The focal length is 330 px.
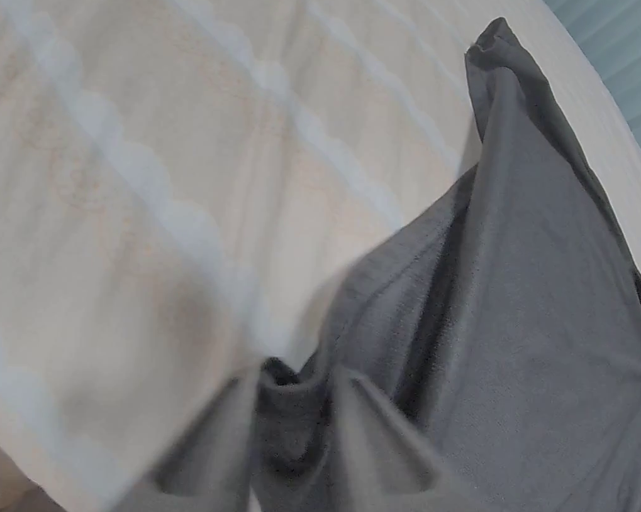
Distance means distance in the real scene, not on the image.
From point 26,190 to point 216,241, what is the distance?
67 mm

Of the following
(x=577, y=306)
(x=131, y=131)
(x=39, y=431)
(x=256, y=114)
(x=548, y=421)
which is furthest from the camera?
(x=577, y=306)

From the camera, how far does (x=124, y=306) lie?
0.301 ft

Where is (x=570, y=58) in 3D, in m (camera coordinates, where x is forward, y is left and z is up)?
(0.579, -0.611, 0.442)

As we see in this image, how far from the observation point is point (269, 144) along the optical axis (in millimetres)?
130

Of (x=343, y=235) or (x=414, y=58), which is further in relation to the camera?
(x=414, y=58)

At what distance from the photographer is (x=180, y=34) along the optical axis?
0.388 feet

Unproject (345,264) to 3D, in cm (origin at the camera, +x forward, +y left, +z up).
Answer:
(13.3, -1.0, -0.4)

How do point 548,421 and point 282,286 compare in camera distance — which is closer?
point 282,286

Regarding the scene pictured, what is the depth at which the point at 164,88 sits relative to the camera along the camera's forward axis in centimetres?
11.1

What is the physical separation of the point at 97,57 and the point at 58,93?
0.02 metres

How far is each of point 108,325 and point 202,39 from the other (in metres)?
0.13

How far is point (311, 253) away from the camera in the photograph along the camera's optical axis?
128 mm

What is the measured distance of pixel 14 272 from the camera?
2.97 inches

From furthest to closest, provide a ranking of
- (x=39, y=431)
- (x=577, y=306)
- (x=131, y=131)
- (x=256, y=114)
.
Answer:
(x=577, y=306) > (x=256, y=114) > (x=131, y=131) > (x=39, y=431)

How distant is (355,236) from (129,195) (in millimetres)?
90

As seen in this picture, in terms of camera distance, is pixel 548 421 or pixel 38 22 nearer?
pixel 38 22

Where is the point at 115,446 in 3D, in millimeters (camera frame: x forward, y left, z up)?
(81, 60, -60)

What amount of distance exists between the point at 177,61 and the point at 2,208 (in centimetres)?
9.1

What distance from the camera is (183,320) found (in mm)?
100

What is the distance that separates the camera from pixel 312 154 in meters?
0.14

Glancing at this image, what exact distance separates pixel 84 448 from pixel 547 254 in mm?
277

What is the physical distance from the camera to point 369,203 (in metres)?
0.15
